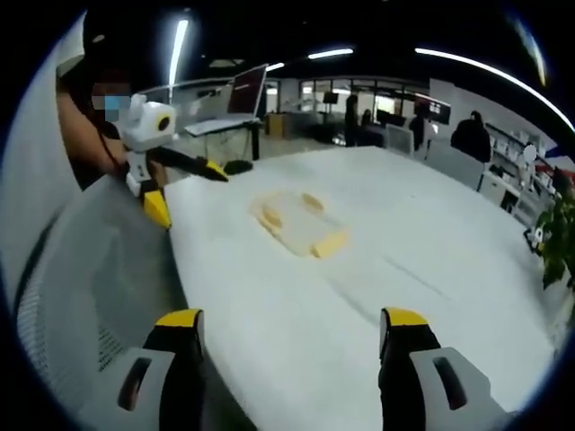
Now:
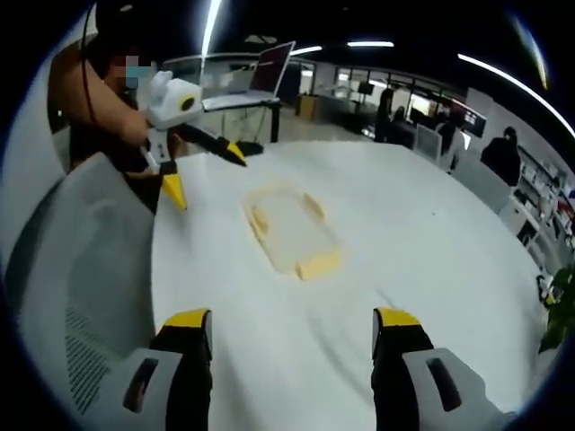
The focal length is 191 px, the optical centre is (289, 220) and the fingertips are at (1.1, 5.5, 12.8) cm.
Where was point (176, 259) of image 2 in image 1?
[200, 262]
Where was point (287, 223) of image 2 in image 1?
[293, 218]
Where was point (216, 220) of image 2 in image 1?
[228, 225]
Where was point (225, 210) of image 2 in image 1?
[234, 217]
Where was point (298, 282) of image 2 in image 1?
[315, 260]
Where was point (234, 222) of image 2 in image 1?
[245, 224]
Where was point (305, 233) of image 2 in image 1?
[312, 224]
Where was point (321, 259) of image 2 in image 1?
[331, 240]
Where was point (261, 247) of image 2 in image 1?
[276, 239]
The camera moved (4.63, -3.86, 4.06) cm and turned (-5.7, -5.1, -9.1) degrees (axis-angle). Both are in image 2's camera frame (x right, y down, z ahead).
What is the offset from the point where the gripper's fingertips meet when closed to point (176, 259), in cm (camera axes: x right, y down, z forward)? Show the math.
Match in image 1: (200, 262)
Lens distortion: too large to triangulate
Depth ≈ 23.0 cm
Right of the camera ≈ -16.0 cm
Down from the camera ≈ 5.6 cm
From the fingertips = (right, down, depth) − fingertips = (-16.0, 5.6, 23.0) − (1.1, 5.5, 12.8) = (-17.1, 0.1, 10.2) cm
Is that point where the fingertips would close? no
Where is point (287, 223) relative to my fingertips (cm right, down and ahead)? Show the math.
Match in image 1: (293, 218)
Lens distortion: small
With the camera's turn undone = (293, 218) rotated by (5.7, 5.1, 9.1) degrees = (312, 201)
Parallax in x = 312 − 287 = 25 px
Pixels from centre = 312 − 289 = 23 px
Depth = (focal length × move right − pixels from centre × move ahead) ÷ parallax = (191 × 4.63 − 23 × 4.06) ÷ 25 = (884.33 − 93.38) ÷ 25 = 790.95 ÷ 25 = 31.6 cm
Right of the camera ≈ -0.5 cm
Down from the camera ≈ 0.4 cm
From the fingertips = (right, down, depth) − fingertips = (-0.5, 0.4, 31.6) − (1.1, 5.5, 12.8) = (-1.6, -5.1, 18.8) cm
Is that point where the fingertips would close? no
